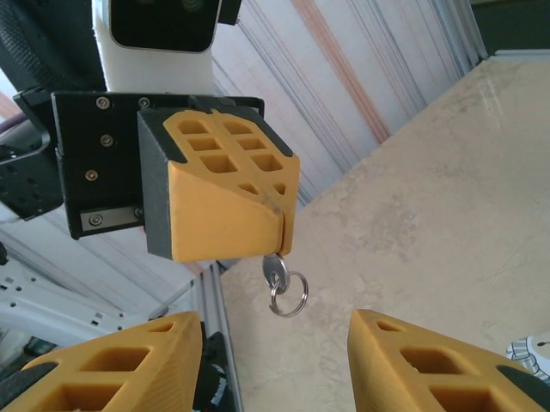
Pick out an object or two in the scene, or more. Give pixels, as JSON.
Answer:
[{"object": "small silver key", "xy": [275, 270]}]

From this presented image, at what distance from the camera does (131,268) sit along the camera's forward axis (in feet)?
2.437

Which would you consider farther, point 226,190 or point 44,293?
point 44,293

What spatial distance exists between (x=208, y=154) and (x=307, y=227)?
552mm

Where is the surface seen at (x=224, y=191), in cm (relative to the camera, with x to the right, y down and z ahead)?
(-1.4, -0.4, 10.1)

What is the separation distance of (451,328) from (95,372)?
389 mm

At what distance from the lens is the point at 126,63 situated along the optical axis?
141 millimetres

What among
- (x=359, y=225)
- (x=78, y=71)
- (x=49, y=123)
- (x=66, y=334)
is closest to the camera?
(x=78, y=71)

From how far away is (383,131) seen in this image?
0.758m

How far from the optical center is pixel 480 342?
0.336 m

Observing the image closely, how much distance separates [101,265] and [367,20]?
74.0 cm

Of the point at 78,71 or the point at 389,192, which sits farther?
the point at 389,192

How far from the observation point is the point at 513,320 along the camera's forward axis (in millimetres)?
331

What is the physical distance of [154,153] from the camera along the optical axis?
0.114 metres

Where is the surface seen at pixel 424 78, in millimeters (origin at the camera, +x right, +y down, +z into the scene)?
(330, -272, 730)

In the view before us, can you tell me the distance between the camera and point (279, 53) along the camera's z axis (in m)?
0.644

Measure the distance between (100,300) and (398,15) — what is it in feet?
2.854

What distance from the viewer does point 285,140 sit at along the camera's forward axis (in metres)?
0.716
